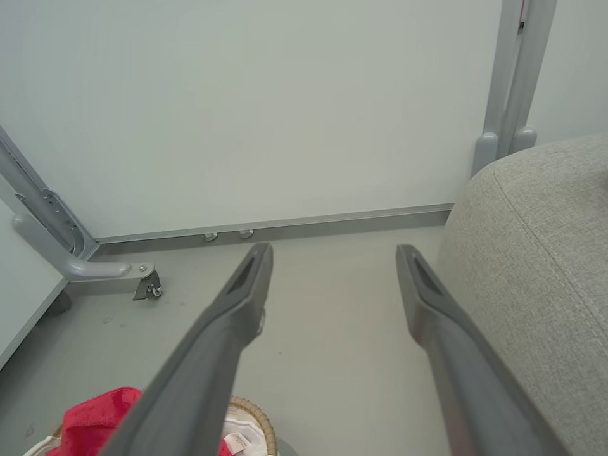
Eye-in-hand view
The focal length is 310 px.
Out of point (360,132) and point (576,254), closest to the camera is point (576,254).
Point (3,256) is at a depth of 609 mm.
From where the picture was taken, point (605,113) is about 518 mm away.
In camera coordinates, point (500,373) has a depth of 61 mm.
